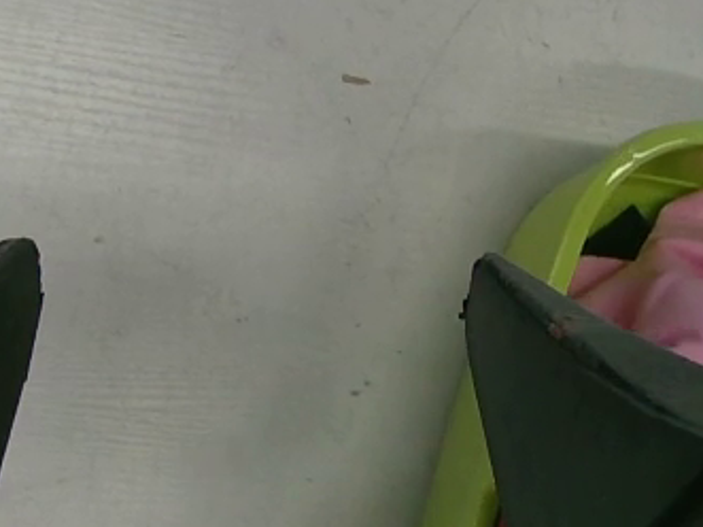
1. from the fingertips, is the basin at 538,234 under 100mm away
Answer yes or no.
No.
